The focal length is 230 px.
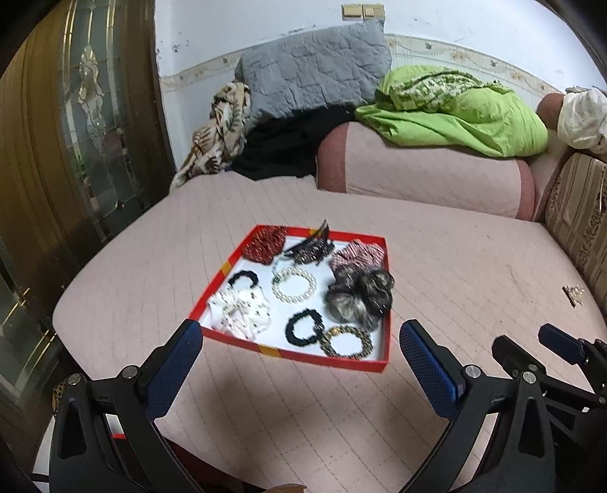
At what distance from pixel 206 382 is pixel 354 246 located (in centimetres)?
31.0

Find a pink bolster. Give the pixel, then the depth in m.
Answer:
(421, 170), 0.597 m

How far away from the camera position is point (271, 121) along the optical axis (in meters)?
0.749

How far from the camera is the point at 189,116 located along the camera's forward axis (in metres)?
0.988

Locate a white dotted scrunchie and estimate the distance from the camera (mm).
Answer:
(242, 310), 290 mm

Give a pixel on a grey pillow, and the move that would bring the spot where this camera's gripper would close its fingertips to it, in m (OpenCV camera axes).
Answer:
(311,72), offset (0.033, -0.667, 0.503)

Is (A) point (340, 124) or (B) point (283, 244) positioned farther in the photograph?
(A) point (340, 124)

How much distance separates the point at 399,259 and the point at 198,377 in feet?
1.262

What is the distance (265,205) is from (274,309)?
364 mm

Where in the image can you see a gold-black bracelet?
(346, 342)

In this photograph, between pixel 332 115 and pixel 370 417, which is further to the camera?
pixel 332 115

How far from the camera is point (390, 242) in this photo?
45.7cm

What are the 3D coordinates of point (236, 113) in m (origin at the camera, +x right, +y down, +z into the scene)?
(-0.245, -0.525, 0.736)

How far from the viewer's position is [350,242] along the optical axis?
1.453 ft

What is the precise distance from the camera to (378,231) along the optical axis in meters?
0.491

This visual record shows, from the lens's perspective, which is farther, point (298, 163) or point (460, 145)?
point (298, 163)

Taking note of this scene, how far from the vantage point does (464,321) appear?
28.5 cm

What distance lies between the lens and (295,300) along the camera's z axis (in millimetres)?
337

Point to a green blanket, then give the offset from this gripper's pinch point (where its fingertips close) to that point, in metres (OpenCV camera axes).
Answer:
(455,110), offset (0.471, -0.473, 0.369)

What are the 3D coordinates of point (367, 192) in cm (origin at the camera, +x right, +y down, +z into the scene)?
(20.0, -18.8, 68.1)

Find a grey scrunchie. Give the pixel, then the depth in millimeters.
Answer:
(359, 298), 294 millimeters

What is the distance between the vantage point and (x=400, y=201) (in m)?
0.617

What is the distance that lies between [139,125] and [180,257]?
913mm
